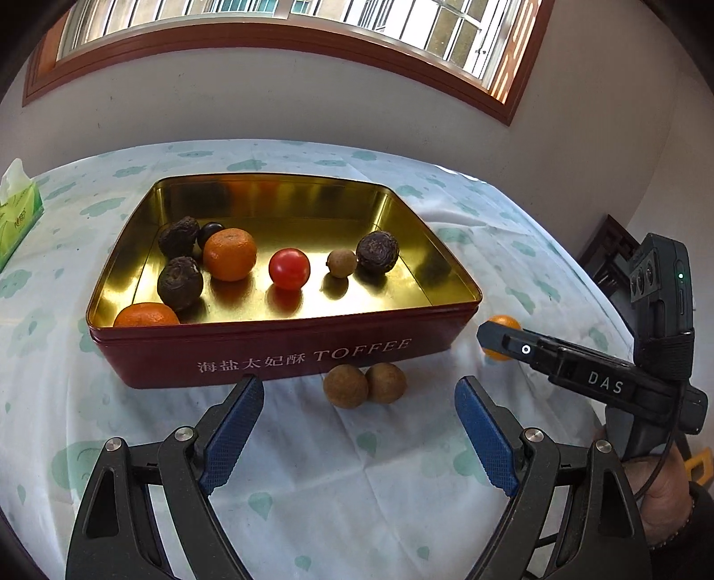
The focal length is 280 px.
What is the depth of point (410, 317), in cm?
14.6
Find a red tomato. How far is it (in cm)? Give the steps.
Position in the image: (288, 268)
Opposite edges: (268, 269), (310, 269)
Size in the image = 310 - 268 = 42 px
Real size ≈ 2.9 cm
Distance = focal length · real size / size in the image = 280 · 2.9 / 42 = 19.3 cm
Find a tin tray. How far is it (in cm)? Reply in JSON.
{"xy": [246, 325], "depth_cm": 10.9}
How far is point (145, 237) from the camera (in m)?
0.168
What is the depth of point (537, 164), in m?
0.852
